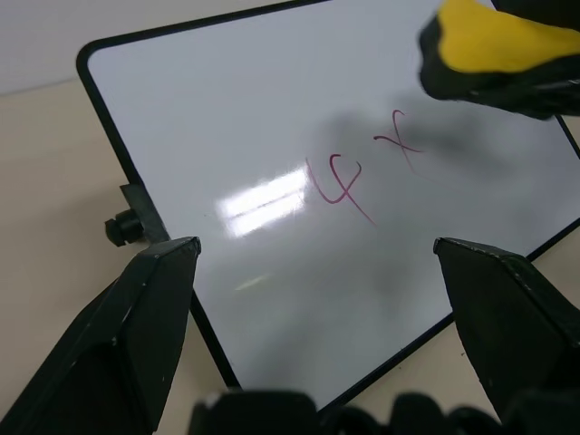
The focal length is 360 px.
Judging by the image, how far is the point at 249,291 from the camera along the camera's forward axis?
16.3cm

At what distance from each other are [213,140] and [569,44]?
148 millimetres

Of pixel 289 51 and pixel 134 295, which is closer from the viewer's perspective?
pixel 134 295

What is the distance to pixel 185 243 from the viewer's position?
95mm

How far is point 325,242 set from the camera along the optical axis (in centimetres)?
18.1

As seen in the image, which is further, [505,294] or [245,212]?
[245,212]

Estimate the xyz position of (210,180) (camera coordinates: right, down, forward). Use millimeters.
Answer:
(-36, -18, 167)

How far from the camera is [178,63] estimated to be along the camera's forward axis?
0.561ft

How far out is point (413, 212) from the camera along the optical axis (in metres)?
0.202

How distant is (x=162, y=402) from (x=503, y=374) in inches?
2.78

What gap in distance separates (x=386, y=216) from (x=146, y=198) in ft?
0.401

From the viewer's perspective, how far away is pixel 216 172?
0.553 feet

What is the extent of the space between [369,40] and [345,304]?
157mm

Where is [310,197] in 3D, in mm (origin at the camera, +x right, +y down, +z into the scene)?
(11, -12, 184)

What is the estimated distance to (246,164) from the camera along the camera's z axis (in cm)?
17.5

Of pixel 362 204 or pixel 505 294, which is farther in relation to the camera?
pixel 362 204

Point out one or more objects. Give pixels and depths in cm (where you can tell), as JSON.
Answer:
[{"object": "red drawings", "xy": [346, 188], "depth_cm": 19.2}, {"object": "side knob", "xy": [125, 227]}]

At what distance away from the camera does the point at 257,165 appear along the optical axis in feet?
0.581
